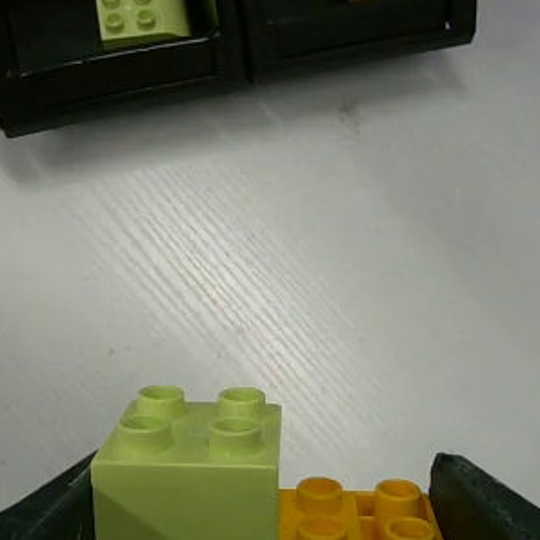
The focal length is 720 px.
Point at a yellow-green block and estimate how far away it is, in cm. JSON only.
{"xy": [186, 470], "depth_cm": 11.9}
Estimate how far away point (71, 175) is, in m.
0.36
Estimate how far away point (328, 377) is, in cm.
33.5
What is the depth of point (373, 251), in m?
0.36
